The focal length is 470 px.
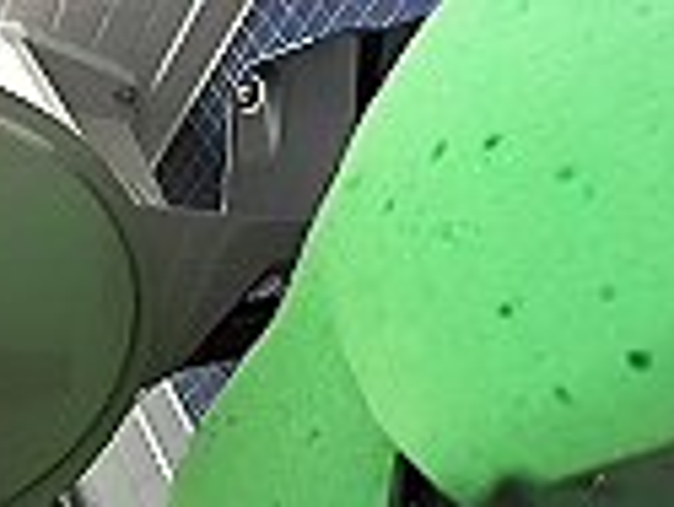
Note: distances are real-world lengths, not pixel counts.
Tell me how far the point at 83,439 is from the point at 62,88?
0.97 meters

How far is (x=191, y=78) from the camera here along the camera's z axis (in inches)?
42.58

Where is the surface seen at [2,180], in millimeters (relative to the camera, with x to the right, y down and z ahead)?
(-88, -19, 130)

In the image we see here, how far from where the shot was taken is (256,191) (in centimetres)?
66.5

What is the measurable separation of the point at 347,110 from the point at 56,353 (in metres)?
0.49

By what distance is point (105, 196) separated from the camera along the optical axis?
0.489ft

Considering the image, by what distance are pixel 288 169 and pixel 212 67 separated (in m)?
0.59

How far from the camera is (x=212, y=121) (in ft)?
3.43

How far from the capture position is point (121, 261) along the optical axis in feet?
0.50

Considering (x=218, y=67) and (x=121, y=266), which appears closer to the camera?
(x=121, y=266)

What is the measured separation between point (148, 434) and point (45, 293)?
1047 millimetres

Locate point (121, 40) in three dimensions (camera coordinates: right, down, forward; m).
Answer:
(-0.428, -0.425, 0.965)

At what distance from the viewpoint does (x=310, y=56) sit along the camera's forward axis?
0.62 m

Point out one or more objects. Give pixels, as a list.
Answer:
- sponge (574, 229)

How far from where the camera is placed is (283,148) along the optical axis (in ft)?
2.09

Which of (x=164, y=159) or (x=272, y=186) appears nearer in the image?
(x=272, y=186)

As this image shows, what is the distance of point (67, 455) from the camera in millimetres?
147

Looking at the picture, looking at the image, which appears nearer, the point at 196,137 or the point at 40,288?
the point at 40,288
